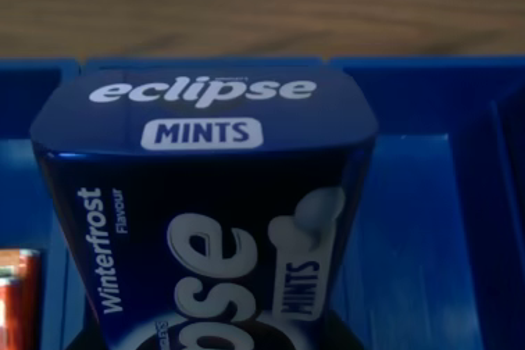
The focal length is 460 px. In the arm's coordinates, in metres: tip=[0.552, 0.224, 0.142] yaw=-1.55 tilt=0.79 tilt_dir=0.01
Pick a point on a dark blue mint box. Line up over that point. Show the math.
Dark blue mint box: at (202, 243)
Spot straight below the gripper: (229, 303)
Gap right in the image ≈ -0.005 m
Gap up in the image ≈ 0.007 m
Image right, in the arm's axes = (cos(yaw), sin(yaw)) = (cos(-1.55), sin(-1.55)) = (0.021, -1.000)
Image up, in the arm's axes = (-sin(yaw), cos(yaw)) = (1.000, 0.021)
Move = gap right × image right + gap up × image up = -0.005 × (0.021, -1.000) + 0.007 × (1.000, 0.021) = (0.007, 0.005) m
Goal = tip + move = (0.552, 0.224) + (0.007, 0.005) = (0.559, 0.229) m
Length of the move = √(0.007² + 0.005²) = 0.009 m
Lined up to begin with (within 0.02 m)? 0.009 < 0.02, so yes
